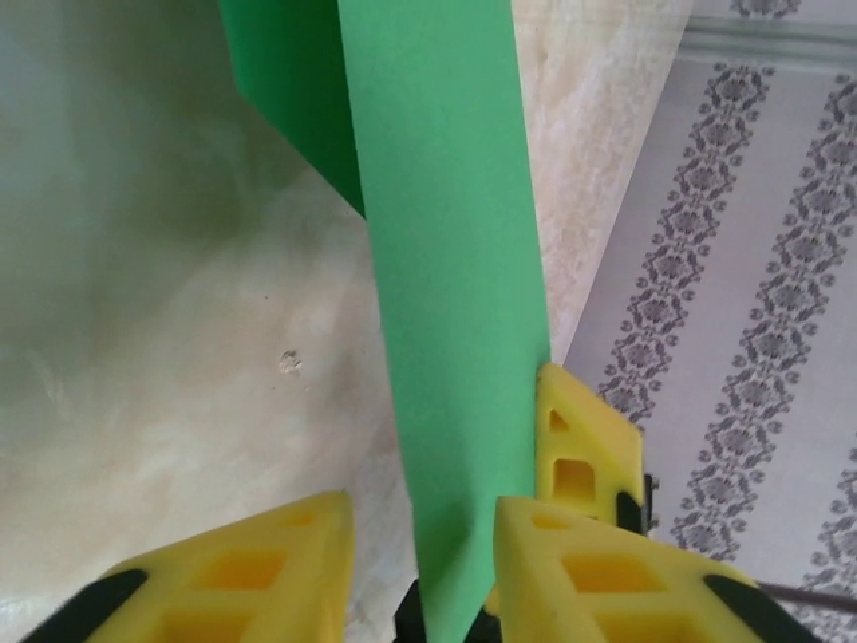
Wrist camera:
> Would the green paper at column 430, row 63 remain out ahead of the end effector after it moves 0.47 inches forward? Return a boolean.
True
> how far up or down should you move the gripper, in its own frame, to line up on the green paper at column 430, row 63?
Up by 2.9 inches
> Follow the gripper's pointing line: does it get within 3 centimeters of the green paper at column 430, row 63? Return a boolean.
False
